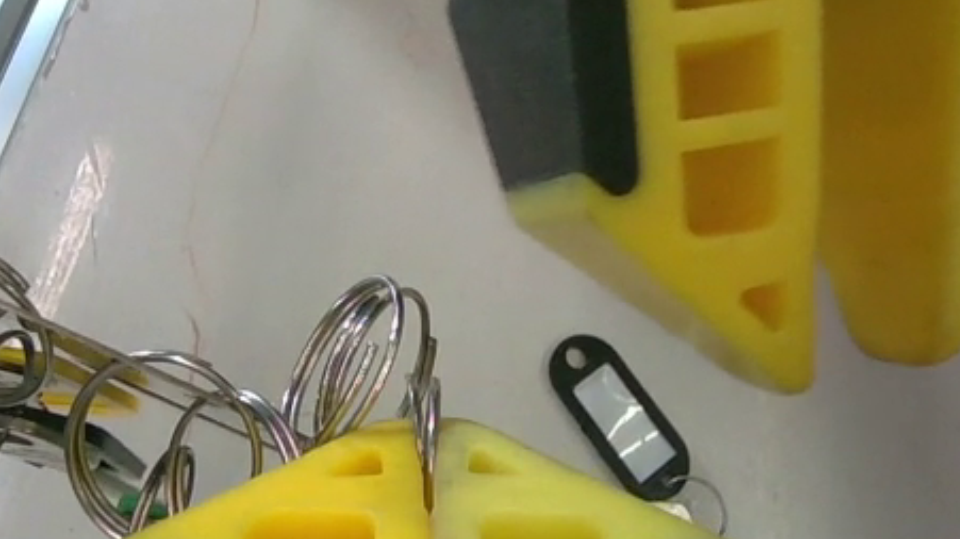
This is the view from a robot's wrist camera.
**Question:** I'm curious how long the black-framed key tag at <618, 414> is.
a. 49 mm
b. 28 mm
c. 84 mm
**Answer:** a

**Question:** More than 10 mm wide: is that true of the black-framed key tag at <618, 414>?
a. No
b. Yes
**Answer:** b

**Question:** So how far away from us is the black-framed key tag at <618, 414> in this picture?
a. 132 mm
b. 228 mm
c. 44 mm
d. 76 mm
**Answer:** b

